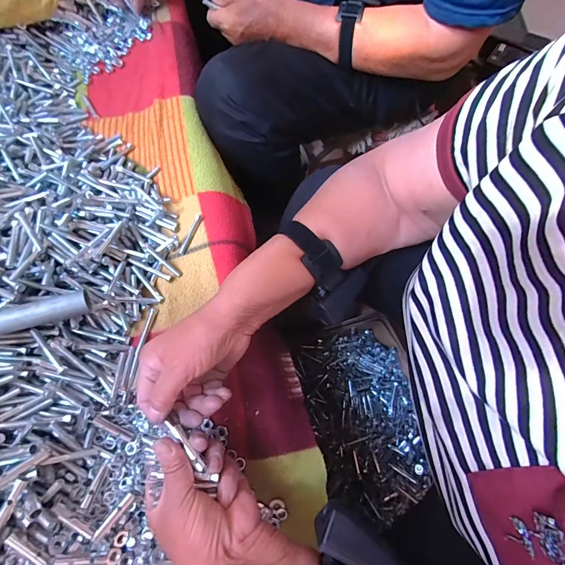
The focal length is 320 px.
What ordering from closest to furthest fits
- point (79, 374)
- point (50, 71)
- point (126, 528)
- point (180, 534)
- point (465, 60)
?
point (180, 534), point (126, 528), point (79, 374), point (465, 60), point (50, 71)

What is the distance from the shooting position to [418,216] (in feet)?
1.09

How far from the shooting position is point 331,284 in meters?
0.34

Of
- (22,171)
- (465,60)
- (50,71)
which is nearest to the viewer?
(22,171)

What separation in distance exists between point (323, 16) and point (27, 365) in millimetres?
601

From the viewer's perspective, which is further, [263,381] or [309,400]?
[309,400]

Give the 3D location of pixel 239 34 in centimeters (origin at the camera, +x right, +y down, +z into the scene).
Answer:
(-7.1, -40.5, 52.5)

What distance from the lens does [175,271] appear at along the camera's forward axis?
41.1cm

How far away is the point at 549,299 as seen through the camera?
0.22 metres

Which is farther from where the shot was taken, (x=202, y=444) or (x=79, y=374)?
(x=79, y=374)

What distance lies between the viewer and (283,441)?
35.5 centimetres

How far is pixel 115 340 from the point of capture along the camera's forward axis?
15.09 inches

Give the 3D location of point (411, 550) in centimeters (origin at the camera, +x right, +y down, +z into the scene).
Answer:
(18.8, 39.1, 46.9)

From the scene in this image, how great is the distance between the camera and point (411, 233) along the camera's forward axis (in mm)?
355

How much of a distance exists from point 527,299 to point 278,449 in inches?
10.79

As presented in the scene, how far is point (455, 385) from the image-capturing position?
0.968ft

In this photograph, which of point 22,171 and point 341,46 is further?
point 341,46

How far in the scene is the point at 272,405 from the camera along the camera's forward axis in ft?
1.21

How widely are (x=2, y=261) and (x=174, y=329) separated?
0.21 m

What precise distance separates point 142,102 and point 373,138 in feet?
1.62

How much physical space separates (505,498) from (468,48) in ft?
1.75

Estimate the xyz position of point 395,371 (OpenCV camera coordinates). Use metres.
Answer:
(0.238, 0.188, 0.677)

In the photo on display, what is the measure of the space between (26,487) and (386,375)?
0.58 metres
